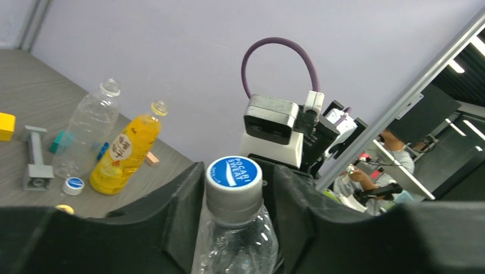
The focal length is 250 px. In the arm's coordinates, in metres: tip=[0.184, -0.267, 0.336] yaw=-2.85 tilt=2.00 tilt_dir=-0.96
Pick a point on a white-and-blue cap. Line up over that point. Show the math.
White-and-blue cap: pixel (233, 173)
Spot straight below the gripper: below the picture
Gap right in the picture ≈ -0.005 m
Gap up in the picture ≈ -0.020 m (measured in the arm's xy plane; from this camera angle, the point appears above the landing spot)
Picture right, in the arm's axes = (cos(yaw), sin(yaw)) = (cos(-2.85), sin(-2.85)) = (-0.958, -0.287)
Picture up, in the arm's axes = (-sin(yaw), cos(yaw)) = (0.287, -0.958)
Move = gap right · picture right + gap up · picture up = -0.005 · (-0.958, -0.287) + (-0.020) · (0.287, -0.958) = (-0.001, 0.021) m
Target = tip + move = (0.184, -0.267) + (-0.001, 0.021) = (0.183, -0.246) m
Length of the move = √((-0.001)² + 0.021²) = 0.021 m
Already lined up (within 0.02 m)? 0.021 ≥ 0.02, so no
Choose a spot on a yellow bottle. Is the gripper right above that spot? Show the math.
Yellow bottle: pixel (120, 162)
Spot straight below the gripper: below the picture
Gap right in the picture ≈ -0.111 m
Gap up in the picture ≈ 0.282 m
Picture right, in the arm's axes = (cos(yaw), sin(yaw)) = (cos(-2.85), sin(-2.85)) = (-0.958, -0.287)
Picture up, in the arm's axes = (-sin(yaw), cos(yaw)) = (0.287, -0.958)
Move = gap right · picture right + gap up · picture up = -0.111 · (-0.958, -0.287) + 0.282 · (0.287, -0.958) = (0.187, -0.238) m
Target = tip + move = (0.184, -0.267) + (0.187, -0.238) = (0.371, -0.505) m
Length of the move = √(0.187² + (-0.238)²) = 0.303 m
Lined up (within 0.02 m)? 0.303 ≥ 0.02, so no
